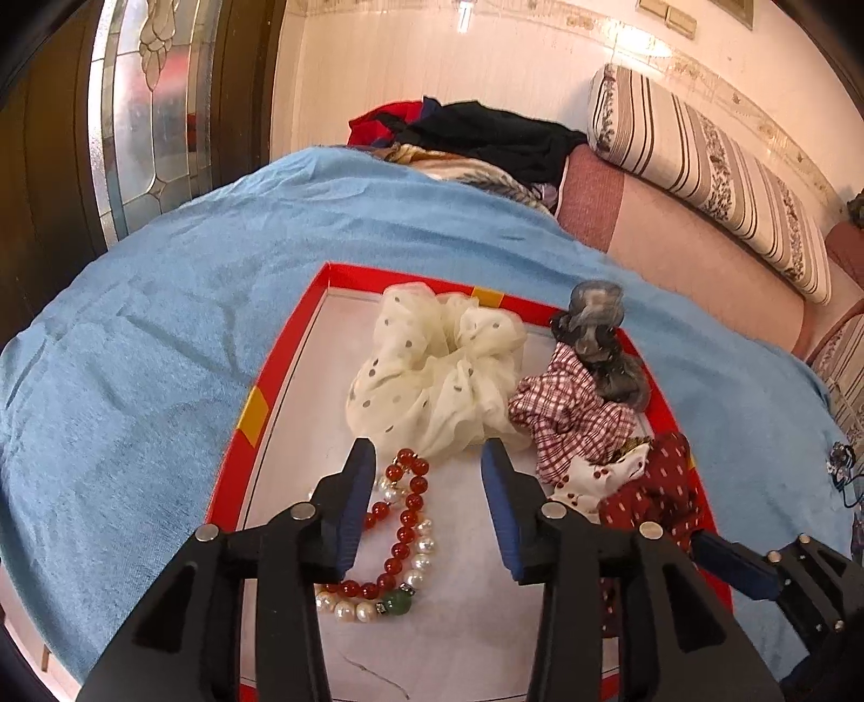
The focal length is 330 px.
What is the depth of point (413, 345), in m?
0.176
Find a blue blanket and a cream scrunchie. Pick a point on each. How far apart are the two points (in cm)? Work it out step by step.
Blue blanket: at (190, 313), depth ≈ 20.6 cm
Cream scrunchie: at (433, 388), depth ≈ 15.8 cm
Gap in the image plane ≈ 19.3 cm
Depth gap = 20.6 − 15.8 = 4.8 cm
Total distance = √(gap in the image plane² + depth gap²) = √(19.3² + 4.8²) = 19.9 cm
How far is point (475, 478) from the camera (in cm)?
16.1
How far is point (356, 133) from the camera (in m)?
0.697
